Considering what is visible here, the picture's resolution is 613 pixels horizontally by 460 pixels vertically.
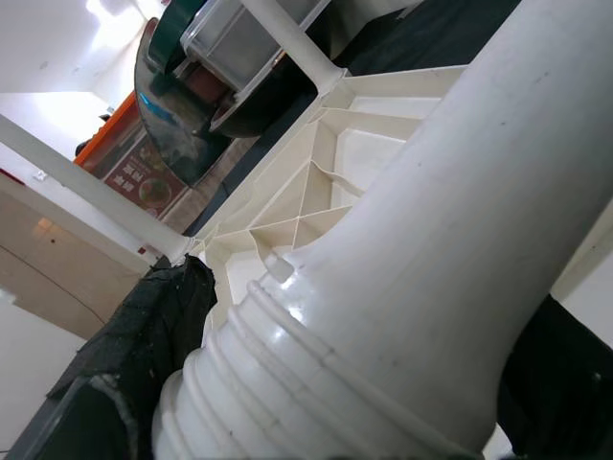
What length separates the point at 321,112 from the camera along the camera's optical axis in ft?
1.702

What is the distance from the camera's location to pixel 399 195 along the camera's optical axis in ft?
0.208

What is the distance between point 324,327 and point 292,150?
48.5 cm

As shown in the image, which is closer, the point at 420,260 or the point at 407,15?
the point at 420,260

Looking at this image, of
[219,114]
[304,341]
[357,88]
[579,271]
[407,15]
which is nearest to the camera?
[304,341]

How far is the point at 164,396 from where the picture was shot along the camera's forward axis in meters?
0.061

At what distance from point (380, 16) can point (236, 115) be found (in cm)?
33.7

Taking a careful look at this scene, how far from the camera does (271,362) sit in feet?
0.182

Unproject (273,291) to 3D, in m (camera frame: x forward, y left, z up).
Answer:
(0.061, 0.006, -0.009)

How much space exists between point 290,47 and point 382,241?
536mm

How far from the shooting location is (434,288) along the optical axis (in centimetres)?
5.8

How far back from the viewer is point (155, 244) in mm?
565

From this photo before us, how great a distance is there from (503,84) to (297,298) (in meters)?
0.048

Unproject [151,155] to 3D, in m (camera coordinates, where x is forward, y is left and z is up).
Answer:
(1.010, 0.408, 0.199)

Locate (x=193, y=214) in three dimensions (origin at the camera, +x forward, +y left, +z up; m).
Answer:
(1.039, 0.307, 0.049)

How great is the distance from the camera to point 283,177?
51.7 cm

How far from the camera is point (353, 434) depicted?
0.053m

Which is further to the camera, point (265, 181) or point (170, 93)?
point (170, 93)

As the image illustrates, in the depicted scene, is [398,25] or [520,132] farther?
[398,25]

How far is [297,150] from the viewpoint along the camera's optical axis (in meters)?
0.521

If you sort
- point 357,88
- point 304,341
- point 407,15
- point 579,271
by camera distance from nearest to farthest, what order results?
1. point 304,341
2. point 579,271
3. point 357,88
4. point 407,15

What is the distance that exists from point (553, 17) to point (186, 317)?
84mm
